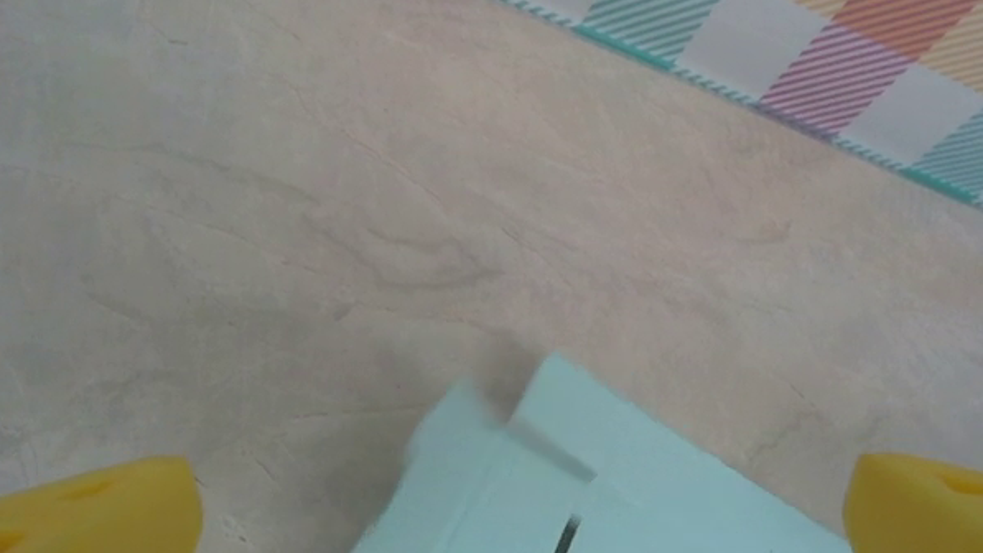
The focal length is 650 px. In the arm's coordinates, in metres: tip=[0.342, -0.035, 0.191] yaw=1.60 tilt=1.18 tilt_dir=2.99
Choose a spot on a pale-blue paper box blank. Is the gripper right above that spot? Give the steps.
Pale-blue paper box blank: at (684, 548)
Going straight down, the gripper lands: below the picture
Offset right in the picture ≈ 0.140 m
Offset up in the picture ≈ 0.041 m
Picture right, in the arm's axes = (cos(yaw), sin(yaw)) = (cos(1.60), sin(1.60)) = (-0.029, 1.000)
Picture up, in the arm's axes = (-sin(yaw), cos(yaw)) = (-1.000, -0.029)
Move = offset right × picture right + offset up × picture up = 0.140 × (-0.029, 1.000) + 0.041 × (-1.000, -0.029) = (-0.045, 0.139) m
New position = tip + move = (0.342, -0.035) + (-0.045, 0.139) = (0.297, 0.104) m
Distance to move = √((-0.045)² + 0.139²) = 0.146 m
Lined up (within 0.02 m)? 0.146 ≥ 0.02, so no
